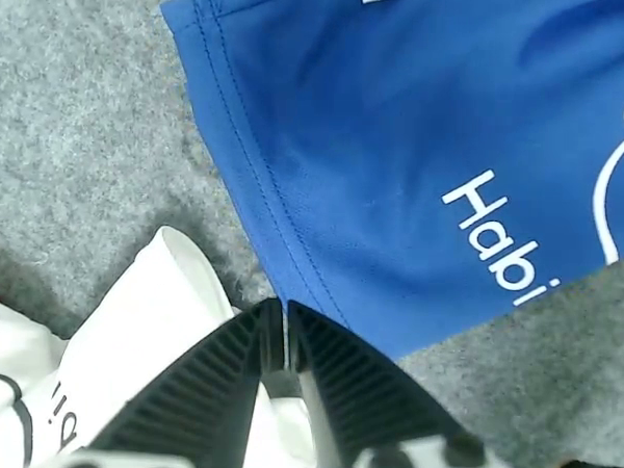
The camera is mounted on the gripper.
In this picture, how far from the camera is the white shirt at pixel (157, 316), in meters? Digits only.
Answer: 0.174
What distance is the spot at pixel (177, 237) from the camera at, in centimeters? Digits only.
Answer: 18.8
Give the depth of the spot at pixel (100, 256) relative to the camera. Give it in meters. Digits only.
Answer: 0.207
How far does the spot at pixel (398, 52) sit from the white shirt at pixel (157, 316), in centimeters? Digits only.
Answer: 13.1
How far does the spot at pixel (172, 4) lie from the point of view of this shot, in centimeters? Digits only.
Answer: 17.5
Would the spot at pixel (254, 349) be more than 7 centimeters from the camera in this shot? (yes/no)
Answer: Yes
